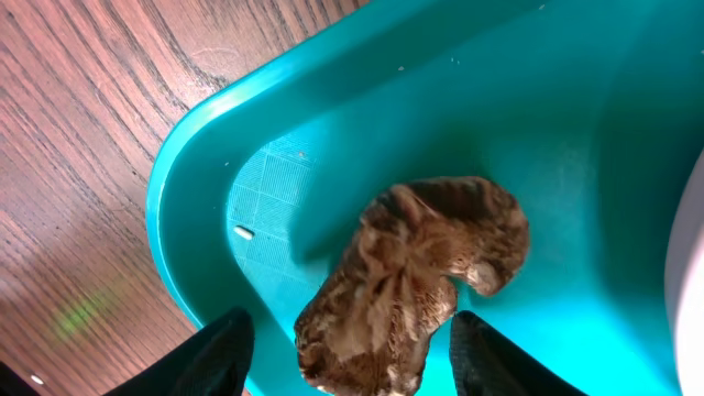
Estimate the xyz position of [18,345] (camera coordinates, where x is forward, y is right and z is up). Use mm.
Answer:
(164, -155, -68)

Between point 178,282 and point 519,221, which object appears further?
point 178,282

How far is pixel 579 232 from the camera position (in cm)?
8.9

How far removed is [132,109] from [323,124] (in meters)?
0.056

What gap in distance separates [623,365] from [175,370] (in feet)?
0.394

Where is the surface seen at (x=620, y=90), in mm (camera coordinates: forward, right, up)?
(74, 56, 23)

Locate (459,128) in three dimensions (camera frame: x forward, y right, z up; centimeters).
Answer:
(8.3, 2.5, 1.6)

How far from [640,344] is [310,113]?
0.111 metres

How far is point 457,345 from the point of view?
0.300ft

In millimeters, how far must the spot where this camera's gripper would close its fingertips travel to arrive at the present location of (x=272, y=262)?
31

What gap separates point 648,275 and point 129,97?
14.6 centimetres

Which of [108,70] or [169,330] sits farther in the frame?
[169,330]

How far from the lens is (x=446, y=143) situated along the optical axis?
0.085 m

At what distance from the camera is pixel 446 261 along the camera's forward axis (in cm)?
7.9

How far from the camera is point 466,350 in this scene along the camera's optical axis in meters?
0.083

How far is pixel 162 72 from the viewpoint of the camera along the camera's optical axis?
93mm

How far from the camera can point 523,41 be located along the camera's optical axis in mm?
73

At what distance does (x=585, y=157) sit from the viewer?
0.265 ft

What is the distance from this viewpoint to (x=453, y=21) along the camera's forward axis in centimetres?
7.0

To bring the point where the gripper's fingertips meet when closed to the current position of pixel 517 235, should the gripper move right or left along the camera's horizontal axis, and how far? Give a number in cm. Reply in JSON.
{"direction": "right", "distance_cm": 3.7}

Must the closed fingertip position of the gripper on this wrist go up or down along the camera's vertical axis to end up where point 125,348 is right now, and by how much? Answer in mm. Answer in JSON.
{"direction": "down", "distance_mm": 29}

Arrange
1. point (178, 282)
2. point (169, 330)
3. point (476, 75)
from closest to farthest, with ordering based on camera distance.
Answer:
point (476, 75) < point (178, 282) < point (169, 330)

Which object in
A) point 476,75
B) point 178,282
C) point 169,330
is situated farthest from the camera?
point 169,330

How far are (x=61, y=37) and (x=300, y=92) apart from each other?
7.1cm

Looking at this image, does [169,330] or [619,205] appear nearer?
[619,205]

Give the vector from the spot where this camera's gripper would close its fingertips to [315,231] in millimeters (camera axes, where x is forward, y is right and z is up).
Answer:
(7, -10, 24)

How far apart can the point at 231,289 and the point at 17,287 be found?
105mm
